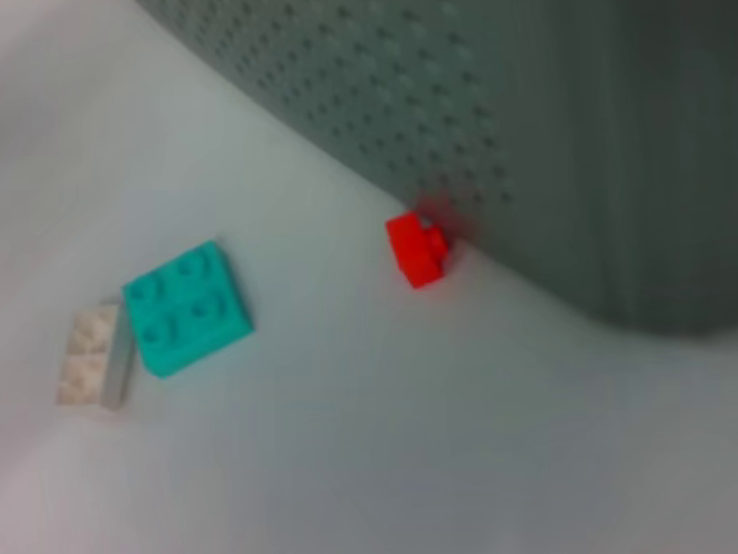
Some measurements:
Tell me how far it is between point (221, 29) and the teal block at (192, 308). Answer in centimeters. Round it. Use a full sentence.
The real-world distance between point (221, 29) and the teal block at (192, 308) is approximately 8 centimeters.
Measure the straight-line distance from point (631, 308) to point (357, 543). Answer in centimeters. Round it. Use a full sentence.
The estimated distance from point (357, 543) to point (631, 308) is 9 centimeters.
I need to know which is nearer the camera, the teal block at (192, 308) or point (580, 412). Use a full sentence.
Between the teal block at (192, 308) and point (580, 412), the one closer to the camera is point (580, 412).
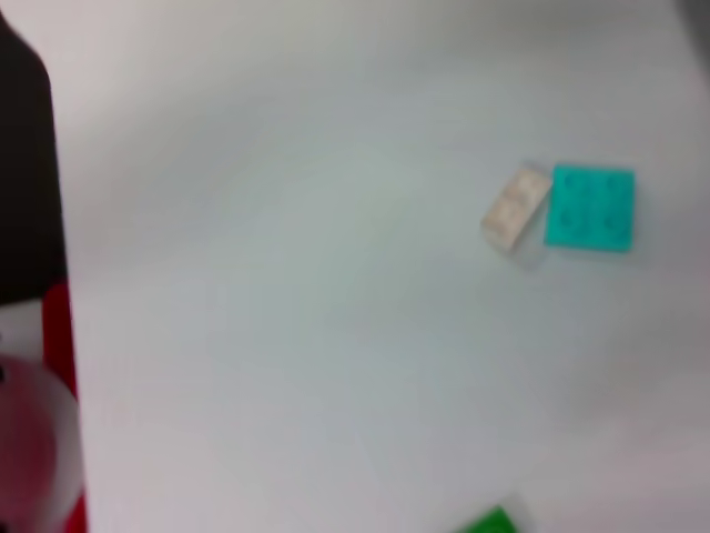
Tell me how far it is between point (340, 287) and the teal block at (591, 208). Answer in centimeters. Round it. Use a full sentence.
The real-world distance between point (340, 287) and the teal block at (591, 208) is approximately 11 centimeters.
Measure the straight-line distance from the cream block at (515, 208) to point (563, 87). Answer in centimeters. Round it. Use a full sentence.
The estimated distance from point (563, 87) to the cream block at (515, 208) is 6 centimeters.
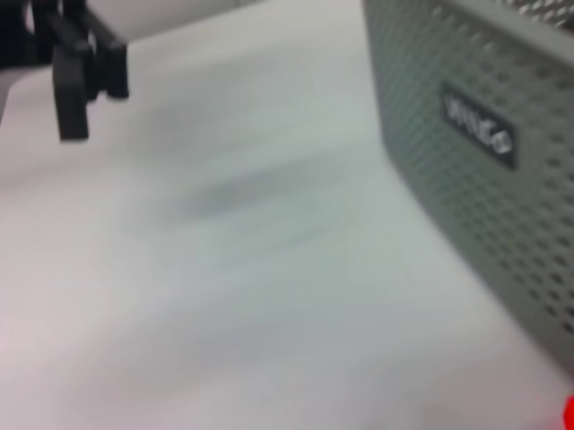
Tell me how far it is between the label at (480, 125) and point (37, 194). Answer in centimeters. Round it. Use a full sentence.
The real-world distance between the label at (480, 125) and point (37, 194) is approximately 37 centimeters.
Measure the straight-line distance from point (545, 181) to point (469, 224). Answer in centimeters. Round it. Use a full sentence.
The estimated distance from point (469, 224) to point (545, 181) is 8 centimeters.
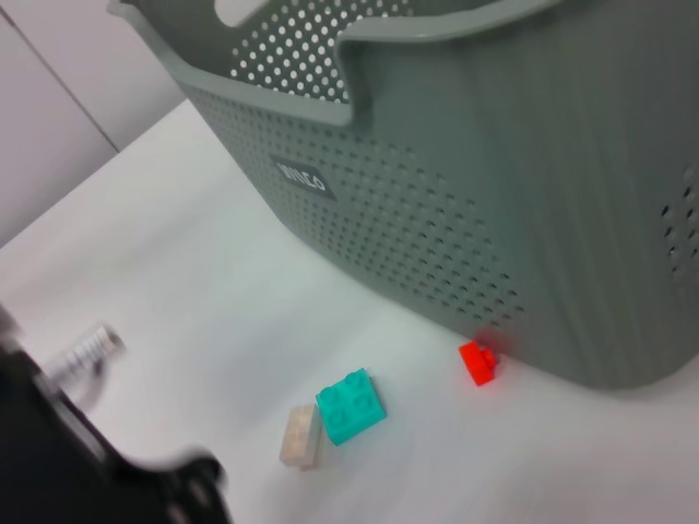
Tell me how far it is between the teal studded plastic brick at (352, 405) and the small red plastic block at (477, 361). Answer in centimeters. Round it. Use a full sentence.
The real-world distance between the teal studded plastic brick at (352, 405) and the small red plastic block at (477, 361) is approximately 7 centimeters.
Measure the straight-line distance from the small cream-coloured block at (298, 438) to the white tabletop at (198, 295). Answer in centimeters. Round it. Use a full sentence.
The estimated distance from the white tabletop at (198, 295) to the small cream-coloured block at (298, 438) is 19 centimeters.
